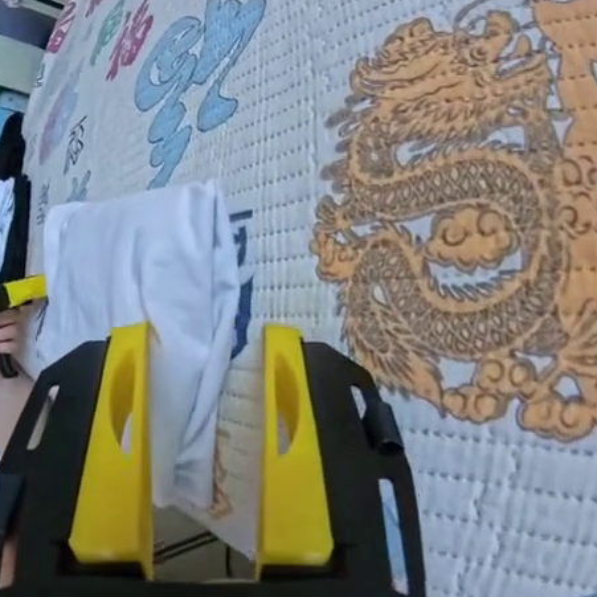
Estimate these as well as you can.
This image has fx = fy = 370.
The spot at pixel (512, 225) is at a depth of 105 mm.
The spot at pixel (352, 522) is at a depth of 64 mm.
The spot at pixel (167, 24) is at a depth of 249 mm.
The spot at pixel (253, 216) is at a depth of 171 mm.
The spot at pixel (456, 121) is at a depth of 118 mm.
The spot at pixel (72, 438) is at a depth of 66 mm.
